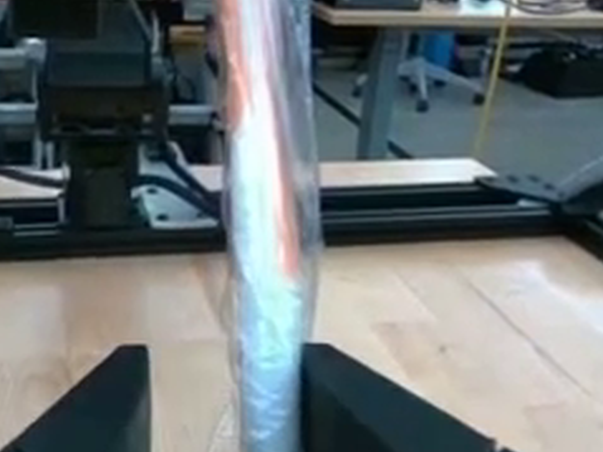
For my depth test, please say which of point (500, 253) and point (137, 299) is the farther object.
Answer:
That would be point (500, 253).
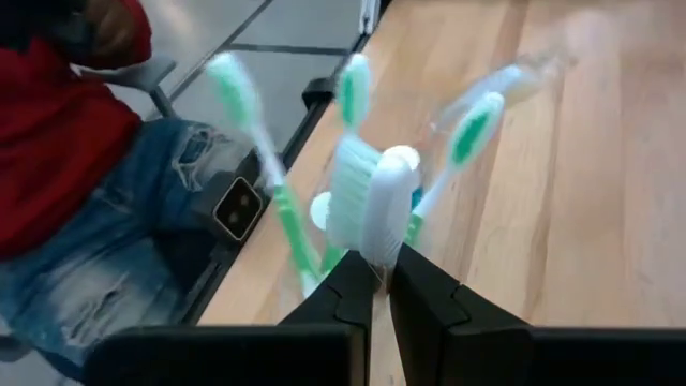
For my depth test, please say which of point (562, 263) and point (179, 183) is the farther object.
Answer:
That would be point (179, 183).
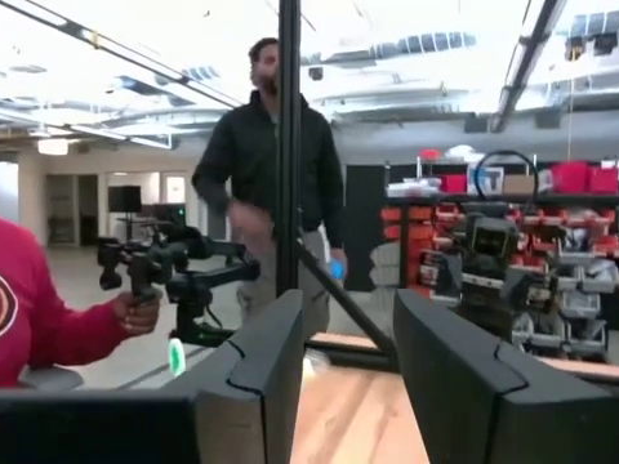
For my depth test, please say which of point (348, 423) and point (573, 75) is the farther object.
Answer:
That would be point (573, 75).
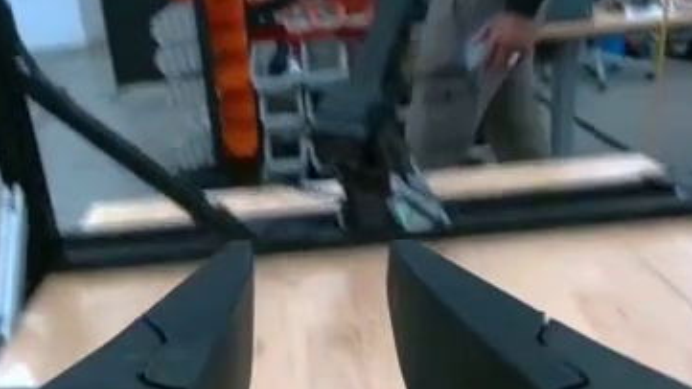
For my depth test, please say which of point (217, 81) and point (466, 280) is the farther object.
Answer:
That would be point (217, 81).
